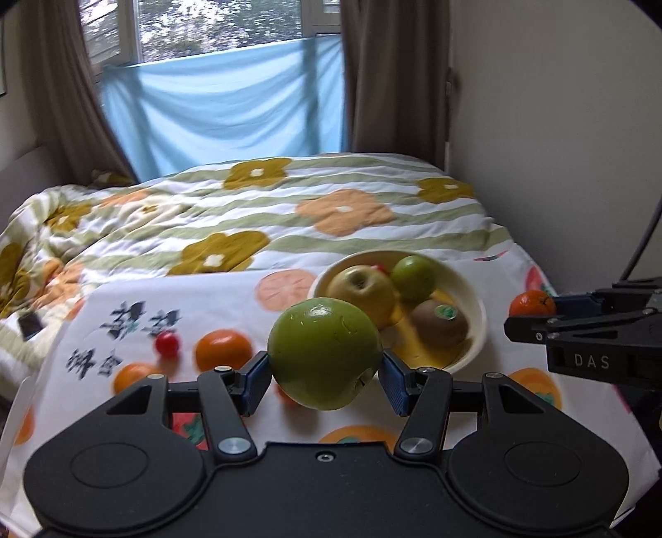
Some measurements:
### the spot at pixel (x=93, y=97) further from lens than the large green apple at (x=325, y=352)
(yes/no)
yes

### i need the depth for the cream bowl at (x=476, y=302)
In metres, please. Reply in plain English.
The estimated depth of the cream bowl at (x=476, y=302) from the camera is 0.325 metres.

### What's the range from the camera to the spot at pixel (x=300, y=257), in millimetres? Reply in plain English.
From the viewpoint of this photo, the spot at pixel (x=300, y=257) is 737 millimetres away.

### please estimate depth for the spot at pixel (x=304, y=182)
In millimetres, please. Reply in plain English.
The camera is separated from the spot at pixel (x=304, y=182) by 1066 millimetres.

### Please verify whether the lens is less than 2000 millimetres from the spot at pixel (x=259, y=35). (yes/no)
yes

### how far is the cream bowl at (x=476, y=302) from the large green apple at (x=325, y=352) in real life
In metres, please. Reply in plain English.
Taking depth into account, the large green apple at (x=325, y=352) and the cream bowl at (x=476, y=302) are 0.269 metres apart.

